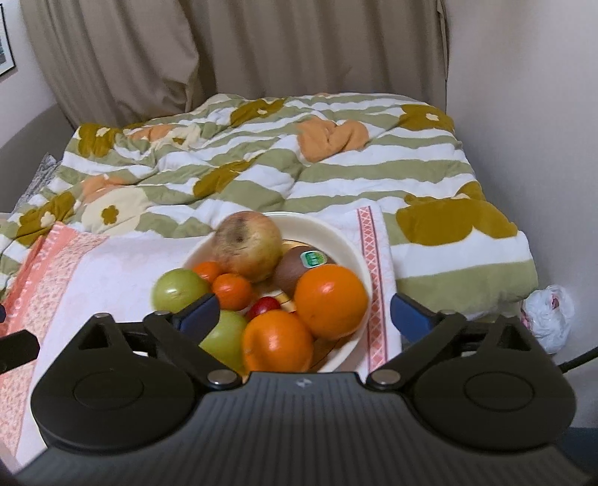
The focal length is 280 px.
> what depth is point (261, 51) at
[centimeters] A rough figure will do.
112 centimeters
> how far between point (423, 320) and point (333, 223)
[centimeters] A rough figure will do.
27 centimeters
> What distance is there between point (72, 324) and point (277, 176)? [centimeters] A rough figure will do.
56 centimeters
> In this picture, how far from the camera is point (374, 357)? [centimeters] A rough figure will do.
22 centimeters
> Say the depth of point (423, 320). [centimeters] A rough figure will do.
10 centimeters
> Please compare point (333, 223) and point (277, 176) and say which is nearer to the camera.
Point (333, 223)
